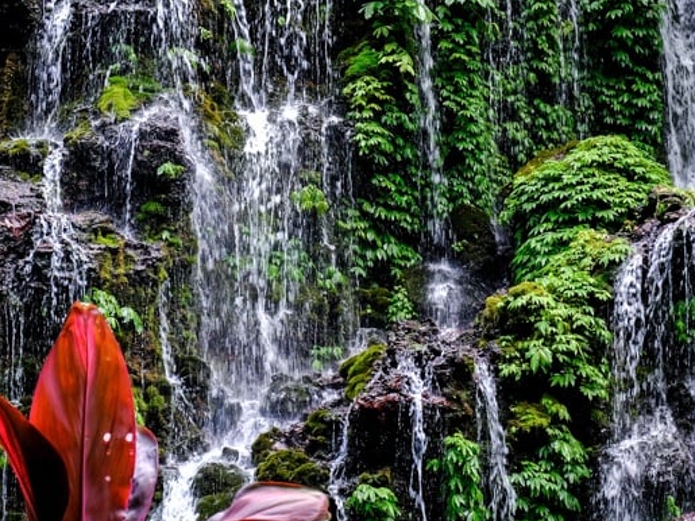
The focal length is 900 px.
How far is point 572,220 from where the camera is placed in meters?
9.97

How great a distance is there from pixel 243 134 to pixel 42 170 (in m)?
2.26

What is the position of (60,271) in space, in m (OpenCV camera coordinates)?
(-2.42, 0.10, 7.86)

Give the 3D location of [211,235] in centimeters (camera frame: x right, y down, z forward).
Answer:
(-139, -26, 944)

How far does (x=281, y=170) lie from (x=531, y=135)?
3605mm

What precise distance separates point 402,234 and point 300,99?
2.06 meters

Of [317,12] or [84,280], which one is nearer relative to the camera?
[84,280]

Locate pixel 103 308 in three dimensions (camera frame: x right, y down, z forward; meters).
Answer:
(-2.07, 0.41, 7.88)

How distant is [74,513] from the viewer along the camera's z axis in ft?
7.94

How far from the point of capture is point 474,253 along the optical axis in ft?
35.9

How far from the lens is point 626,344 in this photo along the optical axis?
8443 mm

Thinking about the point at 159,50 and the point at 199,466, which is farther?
the point at 159,50

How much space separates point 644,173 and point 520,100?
2.33 m

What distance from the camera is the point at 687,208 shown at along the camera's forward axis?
29.9 ft

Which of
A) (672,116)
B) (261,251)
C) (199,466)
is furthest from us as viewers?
(672,116)

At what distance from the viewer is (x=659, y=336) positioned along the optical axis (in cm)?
850

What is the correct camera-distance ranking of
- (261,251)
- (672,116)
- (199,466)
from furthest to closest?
(672,116) > (261,251) > (199,466)

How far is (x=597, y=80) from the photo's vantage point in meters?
12.1

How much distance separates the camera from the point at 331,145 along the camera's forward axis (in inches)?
416

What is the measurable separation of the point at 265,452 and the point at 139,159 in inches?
131

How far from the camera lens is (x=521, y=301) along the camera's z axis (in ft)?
27.4

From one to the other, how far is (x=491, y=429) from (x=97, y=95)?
18.3 ft
